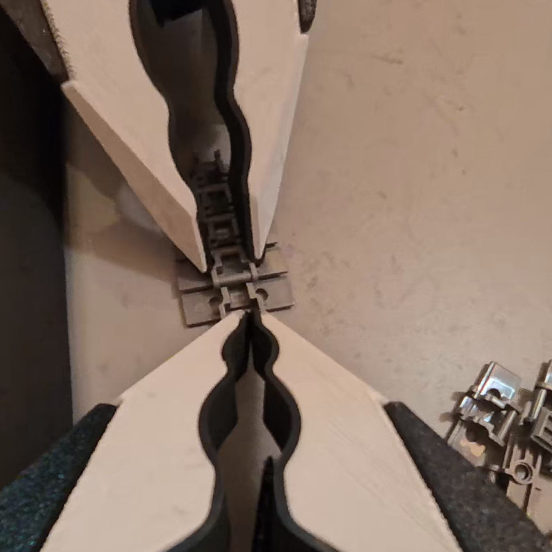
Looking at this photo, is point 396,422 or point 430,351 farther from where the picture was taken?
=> point 430,351
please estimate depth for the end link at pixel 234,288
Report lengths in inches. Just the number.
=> 6.4
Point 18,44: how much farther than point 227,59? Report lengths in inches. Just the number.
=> 1.5
